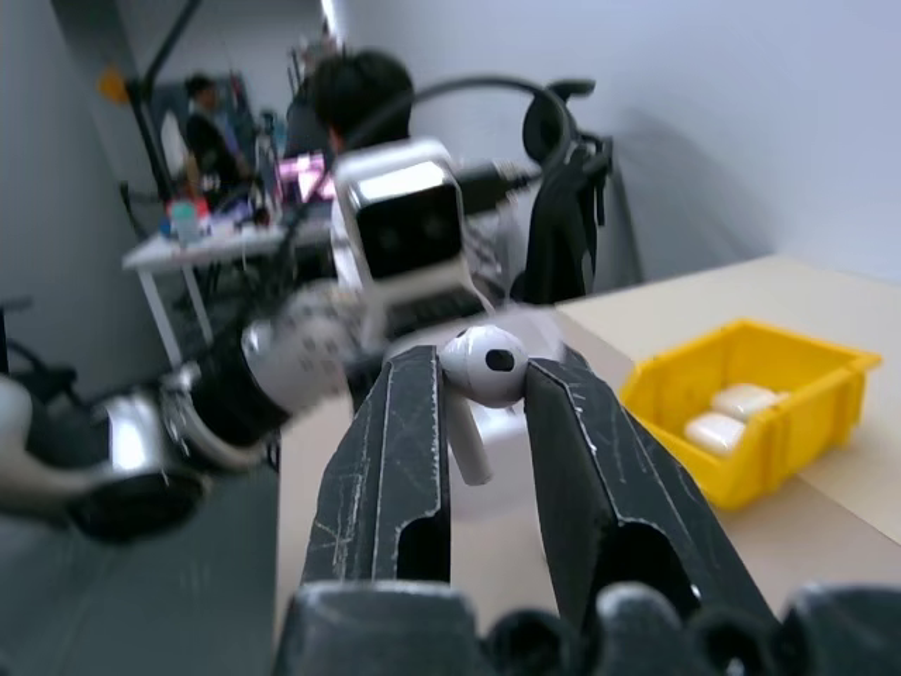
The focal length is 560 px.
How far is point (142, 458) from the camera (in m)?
0.296
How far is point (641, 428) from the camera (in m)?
0.071
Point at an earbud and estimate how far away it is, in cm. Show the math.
Position in the image: (486, 359)
Edge pixels: (459, 336), (520, 397)
Apparent span = √((520 − 459)² + (397 − 336)²) = 86 px
Real span ≈ 1.6 cm
Distance = focal length × real span / apparent span = 560 × 1.6 / 86 = 10.4 cm
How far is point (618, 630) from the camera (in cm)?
4.7
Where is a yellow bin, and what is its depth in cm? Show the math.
Position in the image: (670, 387)
Edge pixels: (718, 331), (808, 463)
Apparent span = √((808 − 718)² + (463 − 331)²) = 160 px
Real span ≈ 13.1 cm
Distance = focal length × real span / apparent span = 560 × 13.1 / 160 = 45.9 cm
